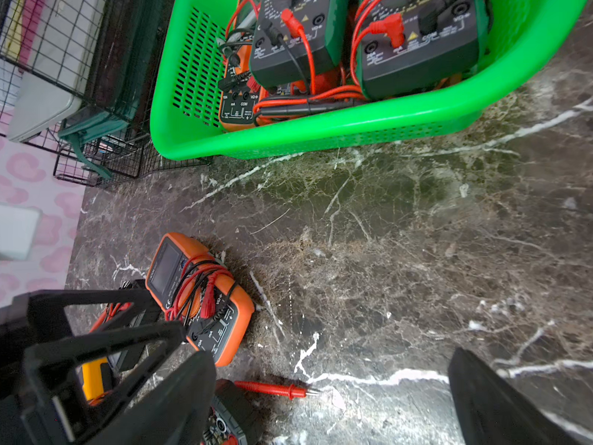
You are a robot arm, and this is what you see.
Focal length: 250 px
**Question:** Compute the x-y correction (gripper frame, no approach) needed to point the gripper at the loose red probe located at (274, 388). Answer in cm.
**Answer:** 5.9 to the left, 16.6 down

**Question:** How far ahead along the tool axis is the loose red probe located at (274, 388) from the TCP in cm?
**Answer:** 9.4

